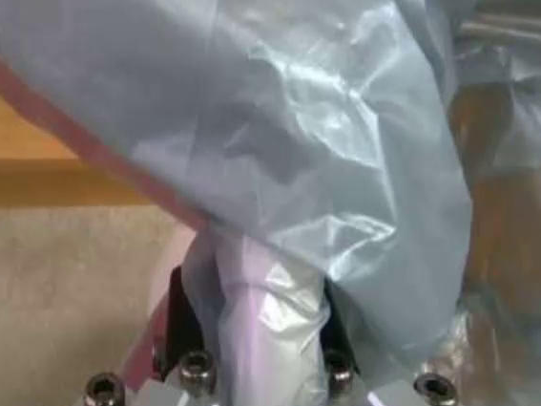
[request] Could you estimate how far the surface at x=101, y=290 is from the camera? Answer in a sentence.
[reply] It's about 44.4 centimeters away.
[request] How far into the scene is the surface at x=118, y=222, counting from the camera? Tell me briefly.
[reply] 48.6 centimeters.
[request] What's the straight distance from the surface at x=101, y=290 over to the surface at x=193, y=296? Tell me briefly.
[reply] Straight line: 36.3 centimeters.
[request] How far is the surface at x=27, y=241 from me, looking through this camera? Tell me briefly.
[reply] Around 44.4 centimeters.
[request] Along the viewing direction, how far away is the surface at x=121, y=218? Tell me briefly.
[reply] Roughly 49.0 centimeters from the viewpoint.
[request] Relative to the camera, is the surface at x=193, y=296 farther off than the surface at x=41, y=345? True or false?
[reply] false
